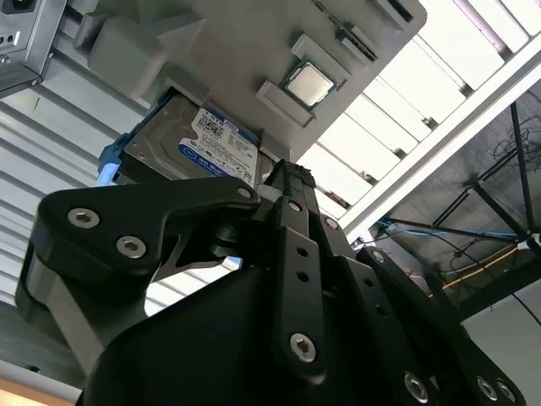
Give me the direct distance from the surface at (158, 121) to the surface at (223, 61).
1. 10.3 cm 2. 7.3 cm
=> 1.
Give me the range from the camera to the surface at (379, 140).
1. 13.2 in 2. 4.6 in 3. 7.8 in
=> 1.
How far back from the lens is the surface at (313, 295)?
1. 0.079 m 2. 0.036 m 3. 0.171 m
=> 1.
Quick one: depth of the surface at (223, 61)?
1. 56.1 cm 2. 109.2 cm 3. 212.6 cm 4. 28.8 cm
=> 4.
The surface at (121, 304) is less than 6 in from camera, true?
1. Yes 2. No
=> 1.
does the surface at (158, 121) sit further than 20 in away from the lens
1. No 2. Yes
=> 1.
